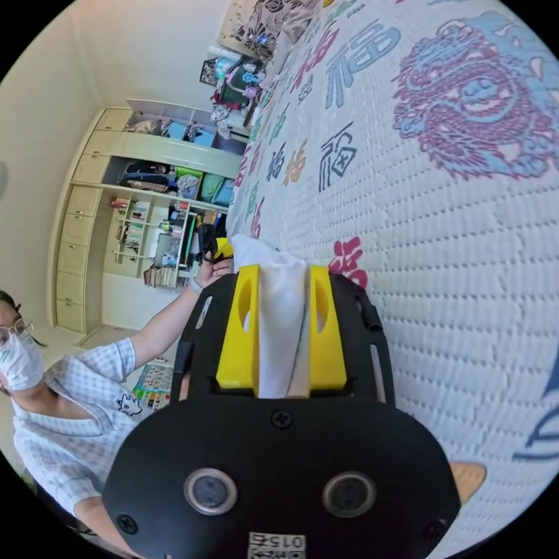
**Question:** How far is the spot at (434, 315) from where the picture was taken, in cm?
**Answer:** 6.4 cm.

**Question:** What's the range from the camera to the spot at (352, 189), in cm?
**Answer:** 11.9 cm.

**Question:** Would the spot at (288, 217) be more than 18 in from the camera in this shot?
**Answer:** No.

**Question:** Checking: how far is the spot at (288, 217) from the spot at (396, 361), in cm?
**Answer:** 18.3 cm.

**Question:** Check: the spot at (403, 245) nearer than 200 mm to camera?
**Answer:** Yes.

